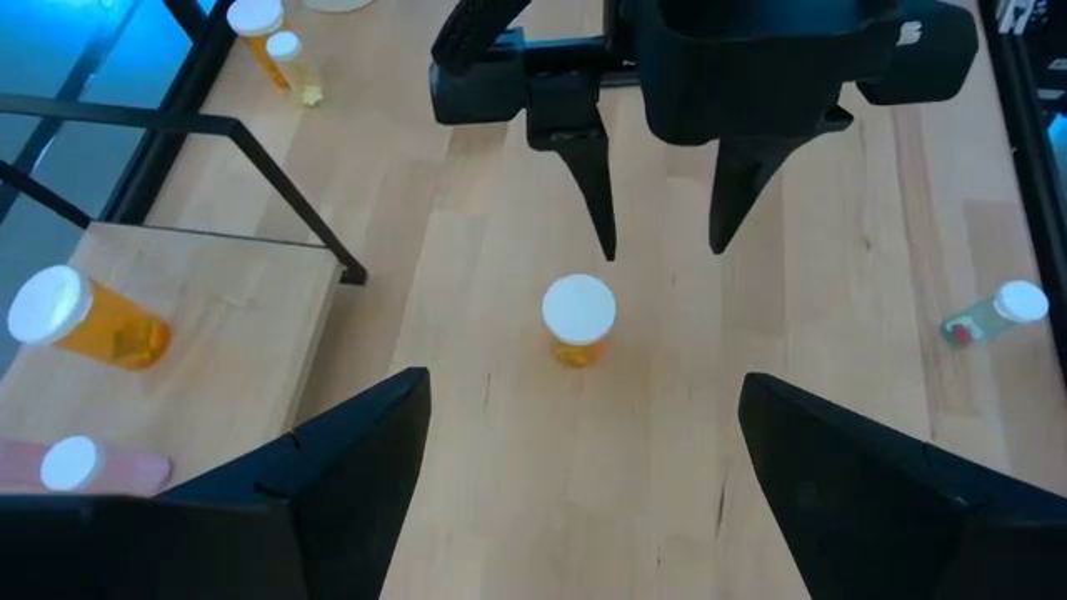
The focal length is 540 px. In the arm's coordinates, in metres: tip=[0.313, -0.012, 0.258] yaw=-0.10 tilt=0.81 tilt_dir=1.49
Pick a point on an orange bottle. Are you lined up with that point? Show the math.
Orange bottle: at (581, 320)
Where the gripper would land if lowered straight down: (563, 519)
Offset right in the image: about 0.010 m
Offset up in the image: about 0.107 m
Image right, in the arm's axes = (cos(yaw), sin(yaw)) = (cos(-0.10), sin(-0.10)) = (0.995, -0.100)
Image up, in the arm's axes = (-sin(yaw), cos(yaw)) = (0.100, 0.995)
Move = offset right * image right + offset up * image up = 0.010 * (0.995, -0.100) + 0.107 * (0.100, 0.995) = (0.021, 0.105) m
New position = tip + move = (0.313, -0.012) + (0.021, 0.105) = (0.334, 0.093) m
Distance to move = sqrt(0.021^2 + 0.105^2) = 0.107 m
Lined up (within 0.02 m)? 0.107 >= 0.02, so no
